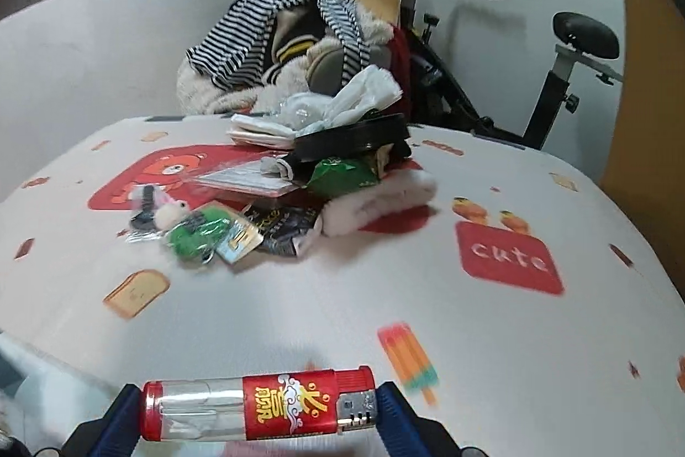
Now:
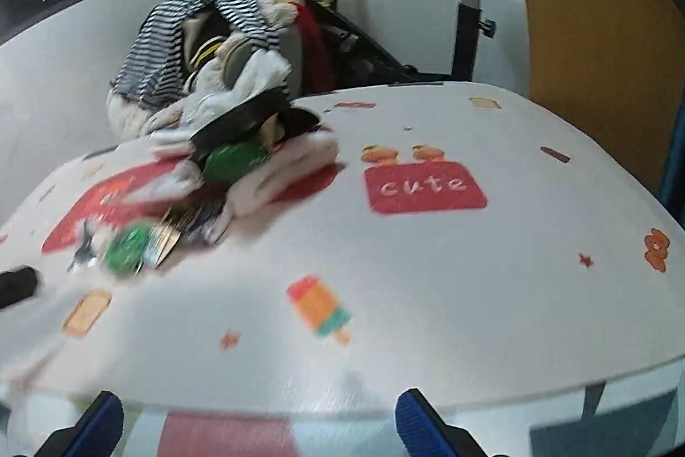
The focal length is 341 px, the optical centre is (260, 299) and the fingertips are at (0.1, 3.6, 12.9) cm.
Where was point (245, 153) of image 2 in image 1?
[359, 173]
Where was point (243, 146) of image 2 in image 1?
[357, 165]
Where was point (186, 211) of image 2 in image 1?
[271, 213]
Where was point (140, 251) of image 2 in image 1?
[215, 242]
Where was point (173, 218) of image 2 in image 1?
[255, 216]
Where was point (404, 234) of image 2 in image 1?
[491, 303]
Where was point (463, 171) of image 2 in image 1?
[545, 250]
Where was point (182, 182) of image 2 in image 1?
[269, 180]
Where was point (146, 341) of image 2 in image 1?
[210, 346]
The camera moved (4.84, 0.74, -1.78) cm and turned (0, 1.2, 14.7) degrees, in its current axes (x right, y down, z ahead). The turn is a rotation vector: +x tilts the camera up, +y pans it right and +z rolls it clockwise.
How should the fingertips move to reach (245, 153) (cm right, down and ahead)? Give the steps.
Match in image 1: (359, 173)
Lens distortion: too large to triangulate
Depth ≈ 23.7 cm
Right of the camera ≈ -1.2 cm
Down from the camera ≈ -10.9 cm
From the fingertips = (right, down, depth) - fingertips = (-1.2, -10.9, 23.7) - (0.1, 3.6, 12.9) = (-1.3, -14.5, 10.8) cm
Is that point where the fingertips would close? no
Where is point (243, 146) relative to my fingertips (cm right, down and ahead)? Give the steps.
Match in image 1: (357, 165)
Lens distortion: too large to triangulate
Depth ≈ 23.6 cm
Right of the camera ≈ -1.3 cm
Down from the camera ≈ -11.4 cm
From the fingertips = (right, down, depth) - fingertips = (-1.3, -11.4, 23.6) - (0.1, 3.6, 12.9) = (-1.4, -15.0, 10.7) cm
Is that point where the fingertips would close? no
